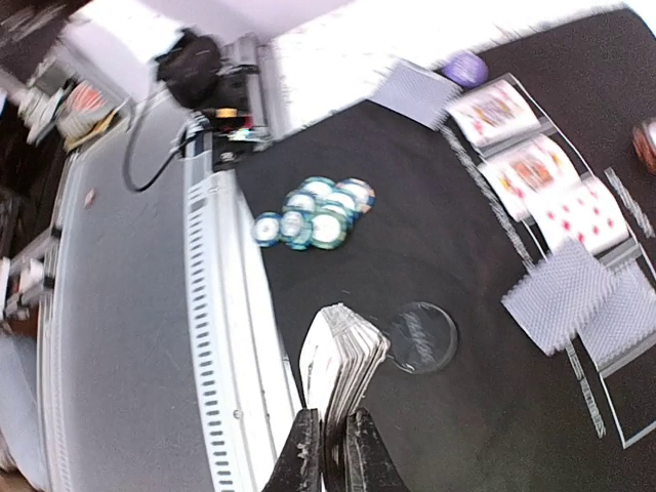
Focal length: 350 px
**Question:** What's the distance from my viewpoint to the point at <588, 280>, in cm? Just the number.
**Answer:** 24.3

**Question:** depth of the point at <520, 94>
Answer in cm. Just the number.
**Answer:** 32.4

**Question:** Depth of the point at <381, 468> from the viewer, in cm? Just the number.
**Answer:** 6.2

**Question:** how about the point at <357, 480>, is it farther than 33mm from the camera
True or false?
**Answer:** True.

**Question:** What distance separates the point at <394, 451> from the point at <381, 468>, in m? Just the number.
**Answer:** 0.238

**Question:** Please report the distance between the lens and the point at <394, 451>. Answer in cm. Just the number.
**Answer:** 25.7

